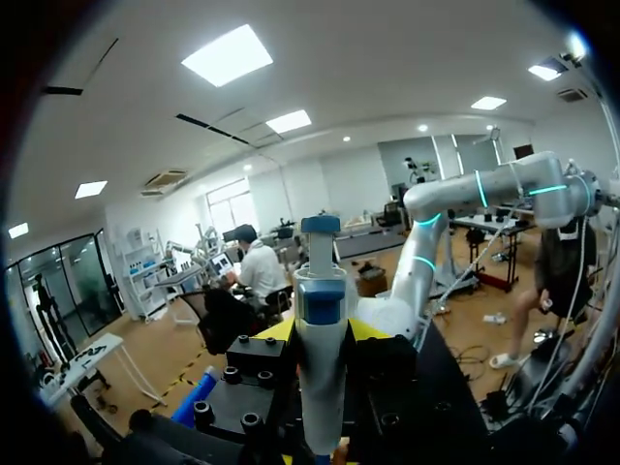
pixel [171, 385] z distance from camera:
126 cm
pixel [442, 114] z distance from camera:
297 cm
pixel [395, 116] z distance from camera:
315 cm
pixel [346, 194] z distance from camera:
513 cm
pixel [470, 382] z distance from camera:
85 cm
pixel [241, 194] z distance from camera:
546 cm
